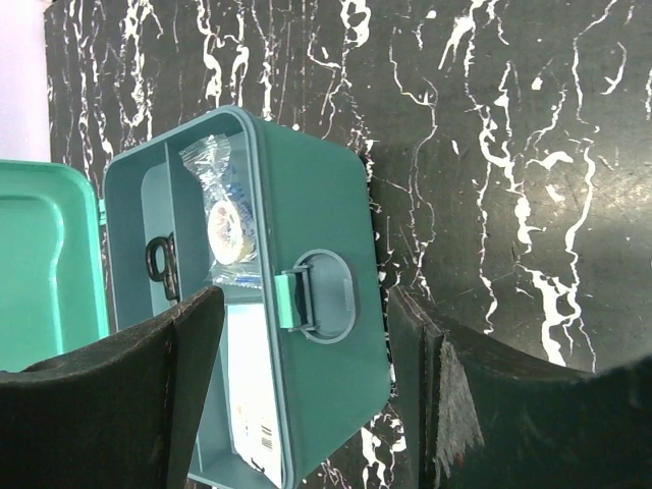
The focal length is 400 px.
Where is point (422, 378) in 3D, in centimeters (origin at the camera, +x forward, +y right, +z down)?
(10.1, 2.4, 3.3)

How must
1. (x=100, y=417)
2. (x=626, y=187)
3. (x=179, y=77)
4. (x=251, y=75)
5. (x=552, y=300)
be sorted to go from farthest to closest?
(x=179, y=77)
(x=251, y=75)
(x=552, y=300)
(x=626, y=187)
(x=100, y=417)

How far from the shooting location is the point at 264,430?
0.224 meters

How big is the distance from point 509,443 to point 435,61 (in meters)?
0.273

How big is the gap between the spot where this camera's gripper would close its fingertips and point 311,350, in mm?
84

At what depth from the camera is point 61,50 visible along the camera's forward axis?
1.949 ft

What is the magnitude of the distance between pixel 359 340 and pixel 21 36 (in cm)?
73.2

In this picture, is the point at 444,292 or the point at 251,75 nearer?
the point at 444,292

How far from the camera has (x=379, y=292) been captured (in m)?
0.303

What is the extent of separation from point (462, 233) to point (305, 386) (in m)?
0.145

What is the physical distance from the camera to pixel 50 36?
61.2 centimetres

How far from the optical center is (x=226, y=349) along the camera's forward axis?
256mm

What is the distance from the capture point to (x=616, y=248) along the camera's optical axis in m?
0.223

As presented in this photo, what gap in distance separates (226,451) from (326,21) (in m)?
0.331

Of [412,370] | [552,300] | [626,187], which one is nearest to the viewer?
[412,370]

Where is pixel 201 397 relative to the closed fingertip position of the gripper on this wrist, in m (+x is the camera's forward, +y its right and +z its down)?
(-0.030, -0.029, 0.028)

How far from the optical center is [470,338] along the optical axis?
0.303ft

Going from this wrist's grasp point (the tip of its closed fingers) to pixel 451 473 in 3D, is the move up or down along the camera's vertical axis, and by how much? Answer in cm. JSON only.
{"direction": "down", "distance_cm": 2.9}

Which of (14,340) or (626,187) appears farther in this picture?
(14,340)

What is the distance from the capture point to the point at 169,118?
0.450 meters

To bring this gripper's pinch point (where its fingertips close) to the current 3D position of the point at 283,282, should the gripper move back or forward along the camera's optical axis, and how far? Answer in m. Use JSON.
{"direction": "forward", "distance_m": 0.051}

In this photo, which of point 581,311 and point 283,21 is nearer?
point 581,311

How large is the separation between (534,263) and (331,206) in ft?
0.431

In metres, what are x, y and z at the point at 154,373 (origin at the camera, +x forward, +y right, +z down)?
(0.084, -0.036, 0.026)

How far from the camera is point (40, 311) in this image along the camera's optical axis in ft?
0.885

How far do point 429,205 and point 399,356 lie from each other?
177mm

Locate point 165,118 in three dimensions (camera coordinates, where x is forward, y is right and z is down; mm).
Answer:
(455, -184, -148)
